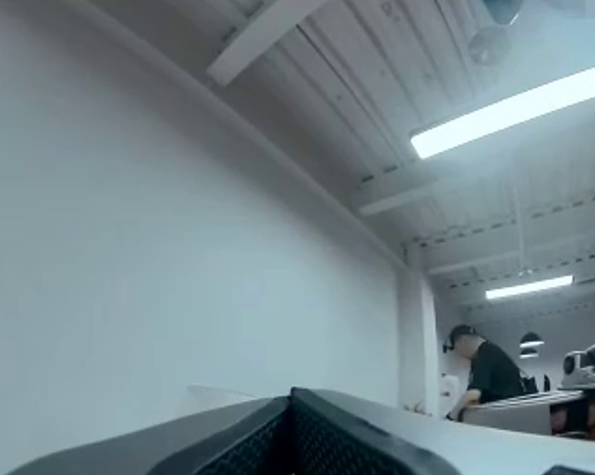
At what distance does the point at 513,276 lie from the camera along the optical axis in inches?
146.32

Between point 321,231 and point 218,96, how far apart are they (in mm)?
1174

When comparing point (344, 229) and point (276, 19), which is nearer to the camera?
point (276, 19)

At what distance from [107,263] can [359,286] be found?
6.186 feet

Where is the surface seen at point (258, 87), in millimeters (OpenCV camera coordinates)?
(-257, -994, 1732)

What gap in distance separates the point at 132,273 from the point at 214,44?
55.96 inches

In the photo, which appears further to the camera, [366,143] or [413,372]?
[413,372]

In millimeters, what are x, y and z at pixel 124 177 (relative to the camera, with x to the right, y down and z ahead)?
(-770, -273, 1133)

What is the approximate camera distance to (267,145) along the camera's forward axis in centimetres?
175.4

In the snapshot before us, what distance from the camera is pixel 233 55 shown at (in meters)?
1.322

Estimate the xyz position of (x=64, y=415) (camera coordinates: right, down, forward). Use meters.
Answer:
(-0.819, 0.625, 0.716)

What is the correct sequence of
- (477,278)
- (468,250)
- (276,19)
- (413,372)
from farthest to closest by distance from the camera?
(477,278) > (468,250) > (413,372) > (276,19)

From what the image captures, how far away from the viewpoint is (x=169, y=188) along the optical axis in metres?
1.288

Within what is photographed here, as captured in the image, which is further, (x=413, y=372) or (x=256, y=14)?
(x=413, y=372)

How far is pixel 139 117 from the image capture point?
124.5 centimetres

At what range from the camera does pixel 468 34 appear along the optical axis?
4.127 feet

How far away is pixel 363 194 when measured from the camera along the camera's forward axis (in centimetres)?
241.4

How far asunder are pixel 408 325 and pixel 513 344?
2671mm

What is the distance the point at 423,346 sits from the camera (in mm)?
2627

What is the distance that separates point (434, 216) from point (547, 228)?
1.258m

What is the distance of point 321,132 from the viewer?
80.73 inches

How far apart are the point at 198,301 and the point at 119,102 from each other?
105.4cm

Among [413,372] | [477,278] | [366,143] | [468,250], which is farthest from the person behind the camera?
[477,278]
